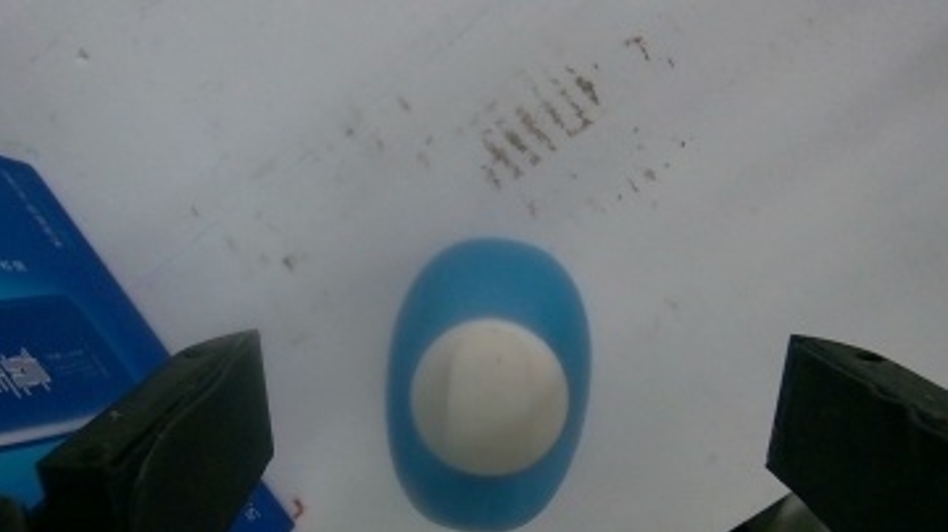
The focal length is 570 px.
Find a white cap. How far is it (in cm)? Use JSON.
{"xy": [491, 396], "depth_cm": 12.3}
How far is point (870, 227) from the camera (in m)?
0.293
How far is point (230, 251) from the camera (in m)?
0.306
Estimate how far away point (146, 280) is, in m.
0.309
